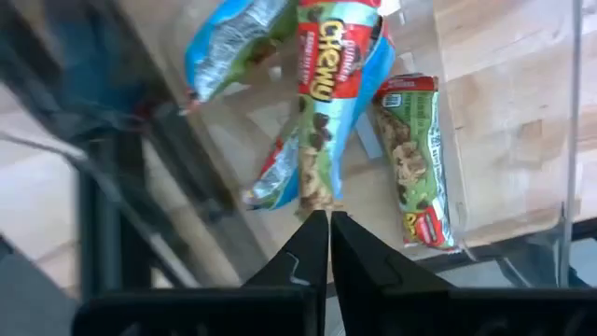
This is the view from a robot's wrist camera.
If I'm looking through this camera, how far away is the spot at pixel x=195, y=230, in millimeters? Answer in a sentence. The distance between the lens and the spot at pixel x=195, y=230 is 216 mm.
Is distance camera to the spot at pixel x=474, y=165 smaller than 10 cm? nope
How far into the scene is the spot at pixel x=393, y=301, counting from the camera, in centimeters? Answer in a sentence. Along the camera's viewing axis, the spot at pixel x=393, y=301 is 5.2 cm out.
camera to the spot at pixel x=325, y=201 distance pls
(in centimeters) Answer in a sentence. The camera is separated from the spot at pixel x=325, y=201 by 14.2 cm.
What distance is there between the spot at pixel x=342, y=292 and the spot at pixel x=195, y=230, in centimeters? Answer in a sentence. The segment joining the spot at pixel x=342, y=292 and the spot at pixel x=195, y=230 has a length of 15.7 cm.
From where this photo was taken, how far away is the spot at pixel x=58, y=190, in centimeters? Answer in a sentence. In camera coordinates, the spot at pixel x=58, y=190 has a depth of 22.0 cm.
